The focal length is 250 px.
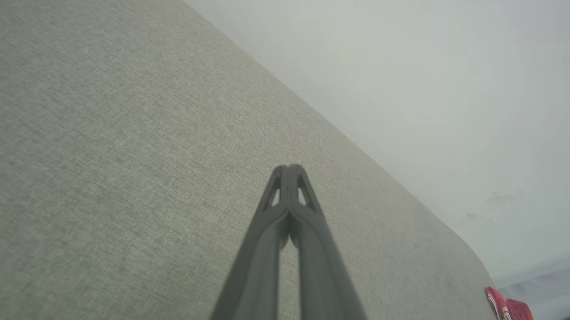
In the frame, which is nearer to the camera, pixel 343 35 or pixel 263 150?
pixel 263 150

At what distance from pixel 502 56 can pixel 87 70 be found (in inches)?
28.47

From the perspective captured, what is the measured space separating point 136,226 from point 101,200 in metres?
0.026

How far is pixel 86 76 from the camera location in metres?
0.200

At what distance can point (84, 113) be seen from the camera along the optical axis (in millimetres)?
183

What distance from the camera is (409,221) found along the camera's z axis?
1.348ft

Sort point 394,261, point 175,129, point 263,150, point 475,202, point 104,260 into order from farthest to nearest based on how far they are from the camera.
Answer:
point 475,202 > point 394,261 > point 263,150 > point 175,129 > point 104,260

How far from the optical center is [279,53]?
58.7 cm

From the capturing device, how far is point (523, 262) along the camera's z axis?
0.889 metres

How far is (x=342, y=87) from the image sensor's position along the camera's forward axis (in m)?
0.608

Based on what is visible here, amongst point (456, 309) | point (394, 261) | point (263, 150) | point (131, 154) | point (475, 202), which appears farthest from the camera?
point (475, 202)

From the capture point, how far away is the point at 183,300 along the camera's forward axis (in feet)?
0.525

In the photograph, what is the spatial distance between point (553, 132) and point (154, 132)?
0.883m

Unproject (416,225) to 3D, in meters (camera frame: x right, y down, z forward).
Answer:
(0.228, 0.113, 0.423)

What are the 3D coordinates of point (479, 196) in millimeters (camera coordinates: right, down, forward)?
(603, 113, 739)

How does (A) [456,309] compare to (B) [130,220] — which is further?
(A) [456,309]

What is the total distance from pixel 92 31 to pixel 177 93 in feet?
0.301

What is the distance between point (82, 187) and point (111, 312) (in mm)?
75

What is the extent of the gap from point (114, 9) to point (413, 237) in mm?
492

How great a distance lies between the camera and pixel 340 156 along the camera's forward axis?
1.290 ft

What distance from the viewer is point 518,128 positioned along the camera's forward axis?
593mm

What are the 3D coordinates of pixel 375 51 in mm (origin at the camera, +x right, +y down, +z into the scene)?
(204, -244, 546)
